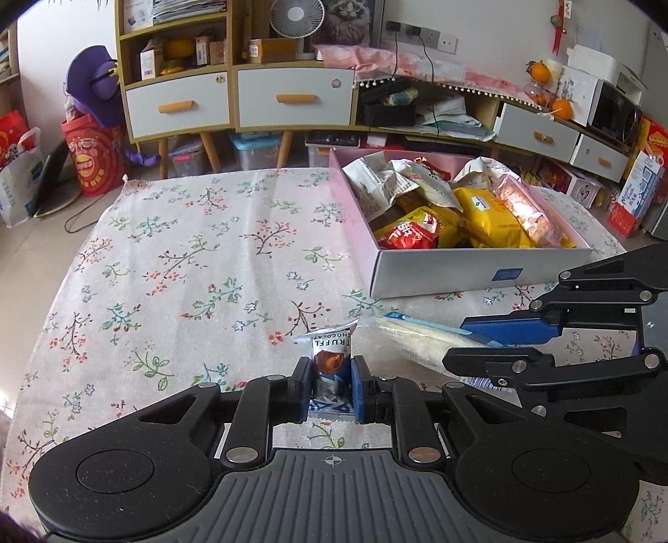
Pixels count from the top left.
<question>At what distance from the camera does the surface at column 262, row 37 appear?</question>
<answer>74.6 centimetres.</answer>
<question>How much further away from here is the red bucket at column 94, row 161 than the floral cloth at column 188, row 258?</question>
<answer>58.5 centimetres.</answer>
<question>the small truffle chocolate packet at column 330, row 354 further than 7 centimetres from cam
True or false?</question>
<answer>True.</answer>
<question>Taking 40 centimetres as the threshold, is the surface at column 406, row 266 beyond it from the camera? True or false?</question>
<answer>False.</answer>
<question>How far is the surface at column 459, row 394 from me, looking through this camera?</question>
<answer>8.7 centimetres.</answer>
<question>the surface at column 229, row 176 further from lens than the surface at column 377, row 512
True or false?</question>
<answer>True.</answer>
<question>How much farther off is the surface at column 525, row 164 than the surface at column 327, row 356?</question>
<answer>113.1 centimetres.</answer>
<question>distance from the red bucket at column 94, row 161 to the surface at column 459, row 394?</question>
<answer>131.7 centimetres.</answer>
